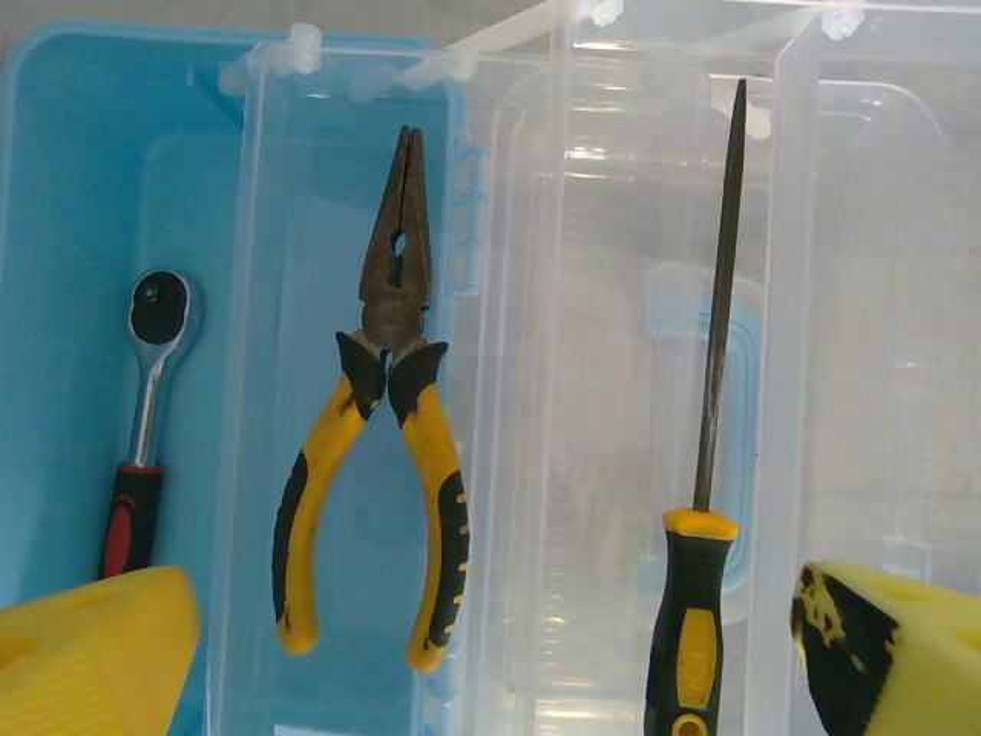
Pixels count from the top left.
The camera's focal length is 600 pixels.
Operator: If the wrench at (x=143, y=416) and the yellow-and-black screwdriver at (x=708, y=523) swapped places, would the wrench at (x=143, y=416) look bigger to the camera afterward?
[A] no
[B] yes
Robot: [B] yes
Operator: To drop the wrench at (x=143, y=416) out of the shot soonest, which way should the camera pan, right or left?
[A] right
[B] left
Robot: [A] right
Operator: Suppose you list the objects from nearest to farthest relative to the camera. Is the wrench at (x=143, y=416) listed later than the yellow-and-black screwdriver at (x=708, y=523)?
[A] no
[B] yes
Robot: [B] yes
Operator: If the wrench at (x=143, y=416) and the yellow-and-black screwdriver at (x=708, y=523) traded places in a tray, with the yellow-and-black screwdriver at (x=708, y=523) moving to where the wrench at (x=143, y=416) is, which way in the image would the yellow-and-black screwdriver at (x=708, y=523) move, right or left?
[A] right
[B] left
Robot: [B] left
